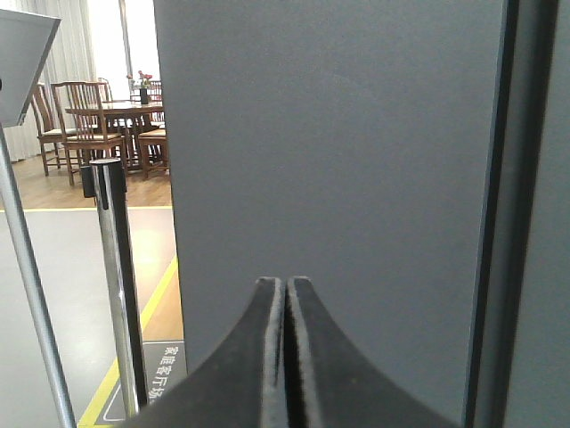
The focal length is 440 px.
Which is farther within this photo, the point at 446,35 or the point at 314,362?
the point at 446,35

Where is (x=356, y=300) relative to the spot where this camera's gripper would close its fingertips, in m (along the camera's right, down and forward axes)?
(0.086, 0.094, 0.417)

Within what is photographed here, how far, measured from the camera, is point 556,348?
1.639ft

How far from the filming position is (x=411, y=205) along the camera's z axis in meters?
0.512

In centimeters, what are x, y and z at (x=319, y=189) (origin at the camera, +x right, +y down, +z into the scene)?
(3.8, -1.1, 50.1)

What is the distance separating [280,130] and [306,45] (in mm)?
91

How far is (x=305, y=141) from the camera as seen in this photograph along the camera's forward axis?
1.593 feet

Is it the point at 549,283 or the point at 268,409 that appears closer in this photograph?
the point at 268,409

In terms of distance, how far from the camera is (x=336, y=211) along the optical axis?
50.8cm

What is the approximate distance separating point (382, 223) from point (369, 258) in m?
0.045

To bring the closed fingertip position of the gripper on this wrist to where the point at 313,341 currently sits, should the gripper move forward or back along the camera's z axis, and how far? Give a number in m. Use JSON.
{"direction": "back", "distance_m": 0.036}

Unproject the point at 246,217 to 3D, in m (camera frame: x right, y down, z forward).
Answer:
(-0.045, 0.021, 0.504)

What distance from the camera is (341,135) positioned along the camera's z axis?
19.12 inches

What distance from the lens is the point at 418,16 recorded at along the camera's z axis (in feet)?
1.495

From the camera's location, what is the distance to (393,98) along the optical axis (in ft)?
1.550

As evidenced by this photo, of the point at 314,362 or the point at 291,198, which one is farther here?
the point at 291,198

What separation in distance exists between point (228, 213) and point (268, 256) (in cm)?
6.9

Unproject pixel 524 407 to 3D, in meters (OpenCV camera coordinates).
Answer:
(0.293, 0.257, 0.548)

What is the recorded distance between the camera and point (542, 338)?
1.662 feet

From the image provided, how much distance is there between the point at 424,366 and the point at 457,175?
25.0 cm

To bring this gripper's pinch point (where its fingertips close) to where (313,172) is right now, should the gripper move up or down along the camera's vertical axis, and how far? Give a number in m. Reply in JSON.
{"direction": "up", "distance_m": 0.060}

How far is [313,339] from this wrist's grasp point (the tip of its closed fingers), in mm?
36

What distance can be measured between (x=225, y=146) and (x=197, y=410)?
17.11 inches

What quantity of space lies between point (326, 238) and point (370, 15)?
24.5 cm

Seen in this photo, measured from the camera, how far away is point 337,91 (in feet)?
1.549
